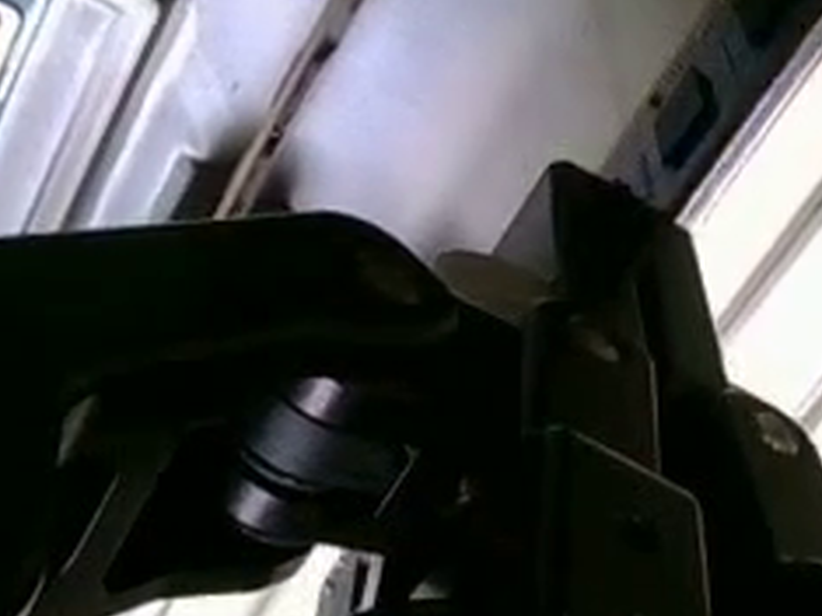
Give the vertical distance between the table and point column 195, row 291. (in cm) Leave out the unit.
10.5
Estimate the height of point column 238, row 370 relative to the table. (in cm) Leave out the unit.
10.8
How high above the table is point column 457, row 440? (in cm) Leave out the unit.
10.0
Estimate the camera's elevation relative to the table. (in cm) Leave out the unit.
19.2
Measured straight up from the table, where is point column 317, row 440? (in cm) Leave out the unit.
10.4
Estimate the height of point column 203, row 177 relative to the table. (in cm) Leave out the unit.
0.0
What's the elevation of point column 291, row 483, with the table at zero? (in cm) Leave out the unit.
10.5
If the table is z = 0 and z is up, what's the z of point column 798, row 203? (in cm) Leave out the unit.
0.0
